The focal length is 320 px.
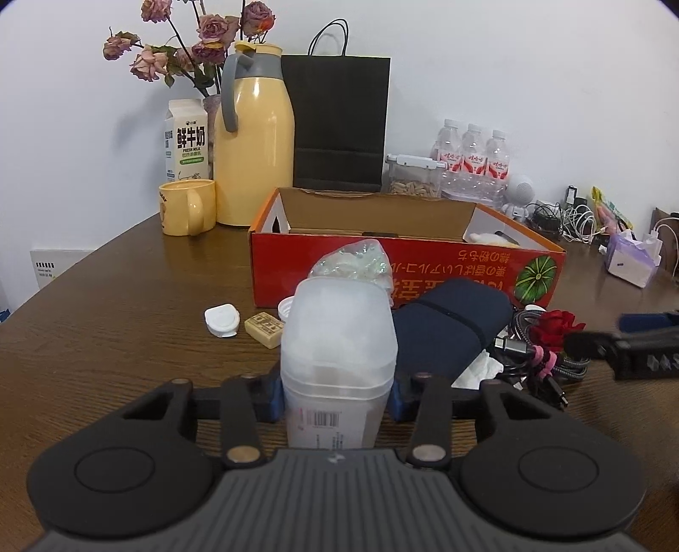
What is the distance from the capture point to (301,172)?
0.602 m

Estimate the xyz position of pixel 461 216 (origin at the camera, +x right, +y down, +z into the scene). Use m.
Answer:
(0.205, -0.112, 0.488)

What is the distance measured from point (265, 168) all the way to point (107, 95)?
63.7cm

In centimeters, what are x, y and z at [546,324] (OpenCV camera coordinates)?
(17.8, 3.4, 22.7)

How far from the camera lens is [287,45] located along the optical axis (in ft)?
1.871

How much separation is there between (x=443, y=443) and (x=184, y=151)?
2.017 ft

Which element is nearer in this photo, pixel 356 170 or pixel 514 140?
pixel 356 170

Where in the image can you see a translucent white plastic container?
(338, 353)

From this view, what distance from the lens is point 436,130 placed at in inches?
25.91

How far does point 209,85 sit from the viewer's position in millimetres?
508

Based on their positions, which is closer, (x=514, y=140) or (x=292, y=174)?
(x=292, y=174)

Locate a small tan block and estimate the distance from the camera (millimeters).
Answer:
(264, 329), 232 millimeters

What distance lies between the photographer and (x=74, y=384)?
163 mm

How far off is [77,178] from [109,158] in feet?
0.510

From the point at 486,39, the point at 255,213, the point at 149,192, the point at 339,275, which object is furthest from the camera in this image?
the point at 149,192

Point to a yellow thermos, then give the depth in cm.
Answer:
[253,145], 44.4 cm

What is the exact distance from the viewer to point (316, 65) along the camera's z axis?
51.4 cm

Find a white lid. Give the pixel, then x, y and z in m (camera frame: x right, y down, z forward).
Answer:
(222, 321), at (-0.090, 0.029, 0.236)

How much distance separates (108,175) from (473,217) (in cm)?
91.7

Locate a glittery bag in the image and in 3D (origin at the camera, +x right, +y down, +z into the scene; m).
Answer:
(352, 266), at (0.011, -0.013, 0.220)

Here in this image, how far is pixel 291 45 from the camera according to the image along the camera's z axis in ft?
1.871

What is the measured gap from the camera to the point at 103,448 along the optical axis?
0.050 meters
